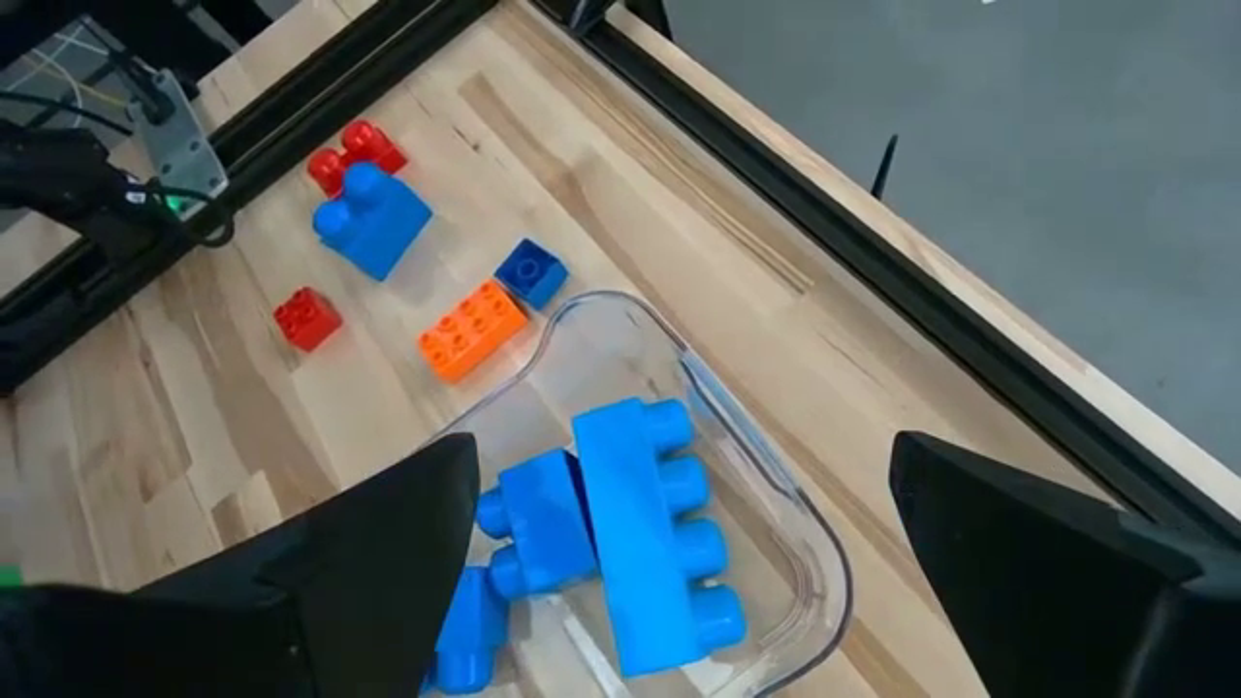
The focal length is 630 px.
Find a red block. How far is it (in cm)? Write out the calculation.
Pixel: (307, 318)
Edges: (287, 336), (328, 300)
Apparent size = sqrt((328 - 287)**2 + (336 - 300)**2) = 55 px
True size ~ 3.6 cm
Distance from the camera = focal length * true size / apparent size = 630 * 3.6 / 55 = 41.2 cm
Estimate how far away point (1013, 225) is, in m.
1.256
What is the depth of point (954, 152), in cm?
134.8
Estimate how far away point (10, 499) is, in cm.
47.0
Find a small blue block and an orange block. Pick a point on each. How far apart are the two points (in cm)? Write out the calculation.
Small blue block: pixel (532, 272), depth ~ 39.8 cm
Orange block: pixel (485, 320), depth ~ 39.2 cm
Offset in the image plane ~ 4.2 cm
Depth offset = 39.8 - 39.2 = 0.6 cm
Straight-line distance = sqrt(offset in the image plane**2 + depth offset**2) = sqrt(4.2**2 + 0.6**2) = 4.2 cm
